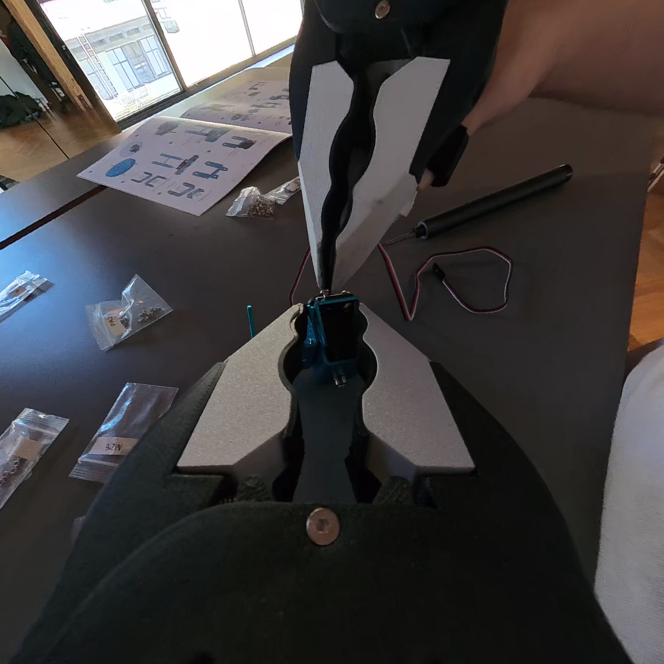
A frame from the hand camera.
From the viewpoint of this photo, the point at column 230, row 93 is 568 millimetres away.
The scene depth at the point at column 516, row 274 is 215 millimetres.
The point at column 373, row 18 appears at a camera distance of 113 millimetres.
The camera is separated from the point at column 132, row 318 by 231 millimetres.
The segment joining the point at column 373, row 18 and the point at column 230, row 93 has a length of 621 millimetres.
The point at column 607, row 328 appears at a camera distance of 180 millimetres.
Along the camera's viewing axis, the point at column 625, row 561 is 99 millimetres out.
The point at column 246, row 248 has a depth from the camera of 274 millimetres.
